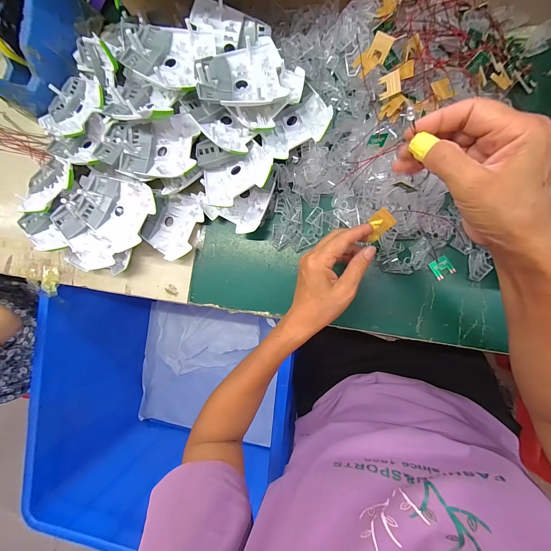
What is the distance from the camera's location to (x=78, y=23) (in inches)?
16.21

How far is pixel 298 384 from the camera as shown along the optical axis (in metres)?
0.56

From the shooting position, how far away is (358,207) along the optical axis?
34.7cm

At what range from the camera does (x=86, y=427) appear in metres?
0.64

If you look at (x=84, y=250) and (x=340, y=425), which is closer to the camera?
(x=340, y=425)

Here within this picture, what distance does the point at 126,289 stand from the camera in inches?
16.92

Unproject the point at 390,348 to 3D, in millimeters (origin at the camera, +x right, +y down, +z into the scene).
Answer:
(237, 150, 547)

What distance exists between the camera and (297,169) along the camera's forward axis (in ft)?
1.17

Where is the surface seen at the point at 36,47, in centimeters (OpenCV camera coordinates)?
(-34.3, -32.8, 38.3)

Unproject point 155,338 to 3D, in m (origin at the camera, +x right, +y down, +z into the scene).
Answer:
(-0.364, 0.191, 0.806)

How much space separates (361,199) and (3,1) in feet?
1.86

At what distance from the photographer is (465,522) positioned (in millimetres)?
203

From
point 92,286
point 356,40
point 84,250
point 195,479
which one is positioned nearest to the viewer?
point 195,479

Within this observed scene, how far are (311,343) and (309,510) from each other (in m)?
0.36

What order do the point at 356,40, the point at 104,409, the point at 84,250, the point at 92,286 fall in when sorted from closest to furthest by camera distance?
the point at 356,40 < the point at 84,250 < the point at 92,286 < the point at 104,409

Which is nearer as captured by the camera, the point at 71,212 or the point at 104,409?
the point at 71,212

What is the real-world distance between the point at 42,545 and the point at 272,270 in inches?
83.56

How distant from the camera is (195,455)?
328 millimetres

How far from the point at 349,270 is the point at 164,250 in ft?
0.90

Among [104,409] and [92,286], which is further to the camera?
[104,409]

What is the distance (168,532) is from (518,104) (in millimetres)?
607

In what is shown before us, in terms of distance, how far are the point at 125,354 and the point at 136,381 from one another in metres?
0.10

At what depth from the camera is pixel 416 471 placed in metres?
0.26
